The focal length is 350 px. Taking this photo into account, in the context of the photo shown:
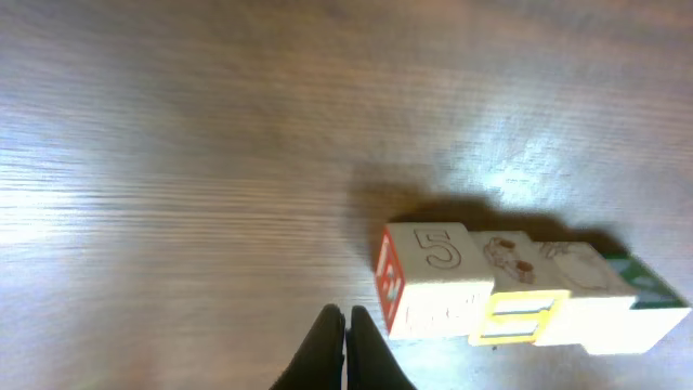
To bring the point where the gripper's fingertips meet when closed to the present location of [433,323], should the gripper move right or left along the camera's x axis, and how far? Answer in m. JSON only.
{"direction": "right", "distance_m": 0.028}

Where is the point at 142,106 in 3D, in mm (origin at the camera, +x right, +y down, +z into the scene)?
(-51, -22, 89)

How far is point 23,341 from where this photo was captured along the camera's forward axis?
134 millimetres

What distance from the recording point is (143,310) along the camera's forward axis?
0.133m

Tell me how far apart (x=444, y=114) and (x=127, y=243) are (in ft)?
0.353

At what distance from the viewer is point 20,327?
0.130 meters

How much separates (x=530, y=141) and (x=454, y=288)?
53 millimetres

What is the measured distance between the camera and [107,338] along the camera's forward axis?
0.459 feet

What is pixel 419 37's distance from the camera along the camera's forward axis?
8.8 cm

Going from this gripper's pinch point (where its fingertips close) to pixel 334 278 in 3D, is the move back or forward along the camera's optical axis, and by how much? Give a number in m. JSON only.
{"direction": "forward", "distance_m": 0.042}

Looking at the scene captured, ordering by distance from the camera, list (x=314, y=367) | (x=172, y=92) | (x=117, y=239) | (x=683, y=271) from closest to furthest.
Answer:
(x=314, y=367)
(x=172, y=92)
(x=117, y=239)
(x=683, y=271)

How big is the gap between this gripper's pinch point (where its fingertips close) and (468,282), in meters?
0.038

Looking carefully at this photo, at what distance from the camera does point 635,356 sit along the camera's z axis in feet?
0.706

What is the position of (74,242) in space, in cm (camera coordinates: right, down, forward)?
(-8.5, 1.5, 11.0)

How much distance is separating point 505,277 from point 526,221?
0.103 feet

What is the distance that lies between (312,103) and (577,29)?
0.073 metres

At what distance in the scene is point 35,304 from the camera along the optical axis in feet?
0.407

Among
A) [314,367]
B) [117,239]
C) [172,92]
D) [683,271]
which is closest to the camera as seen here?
[314,367]

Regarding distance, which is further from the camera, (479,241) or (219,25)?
(479,241)

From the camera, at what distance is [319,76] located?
9.0cm

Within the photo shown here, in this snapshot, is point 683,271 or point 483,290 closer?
point 483,290

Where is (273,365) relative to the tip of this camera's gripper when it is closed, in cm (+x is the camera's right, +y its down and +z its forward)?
(-3.3, 4.7, 7.2)

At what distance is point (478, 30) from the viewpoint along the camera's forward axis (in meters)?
0.089

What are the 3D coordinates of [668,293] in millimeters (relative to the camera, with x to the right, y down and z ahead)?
(119, 36, 128)

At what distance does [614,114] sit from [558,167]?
0.073ft

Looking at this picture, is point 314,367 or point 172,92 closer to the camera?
point 314,367
